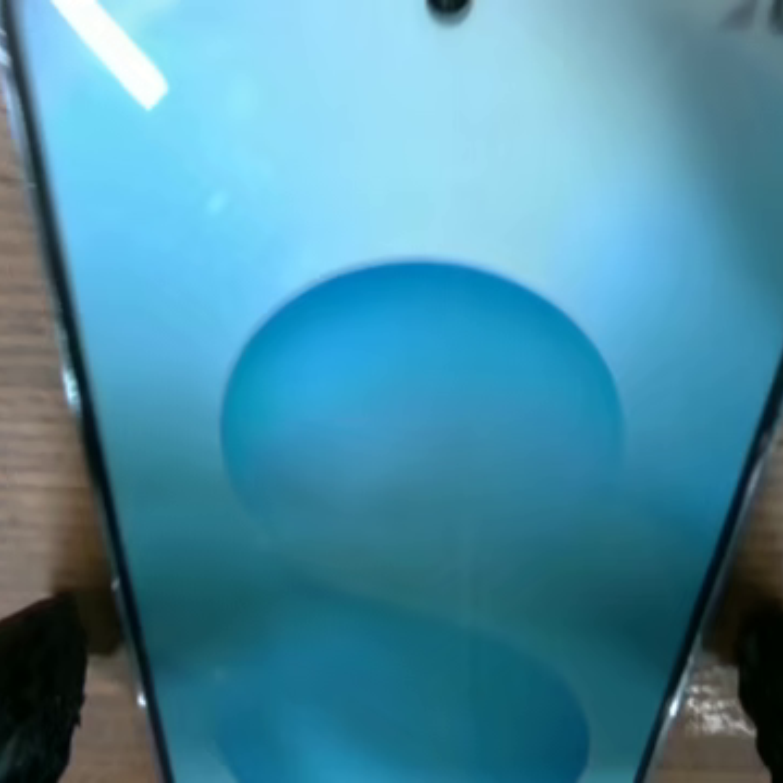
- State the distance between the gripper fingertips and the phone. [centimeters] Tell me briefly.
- Roughly 5.7 centimetres.
